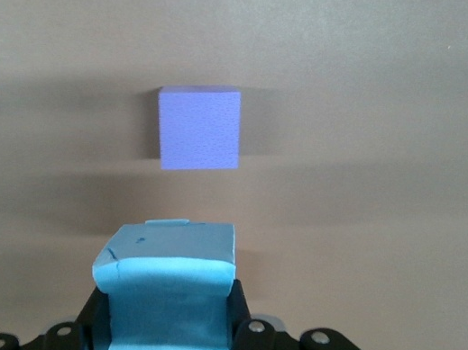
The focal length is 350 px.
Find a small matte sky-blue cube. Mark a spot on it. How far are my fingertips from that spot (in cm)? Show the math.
Where the fingertips would meet: pixel (169, 297), depth ≈ 16.4 cm
Small matte sky-blue cube: pixel (199, 117), depth ≈ 26.1 cm
Ahead = object depth - fingertip depth = 26.1 - 16.4 = 9.7 cm
Right of the fingertips ≈ 1.6 cm
Down from the fingertips ≈ -9.9 cm
Distance = √(ahead² + right² + down²) = √(9.7² + 1.6² + (-9.9)²) = 14.0 cm
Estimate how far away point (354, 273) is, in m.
0.379
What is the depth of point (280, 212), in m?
0.354
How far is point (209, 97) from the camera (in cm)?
25.6
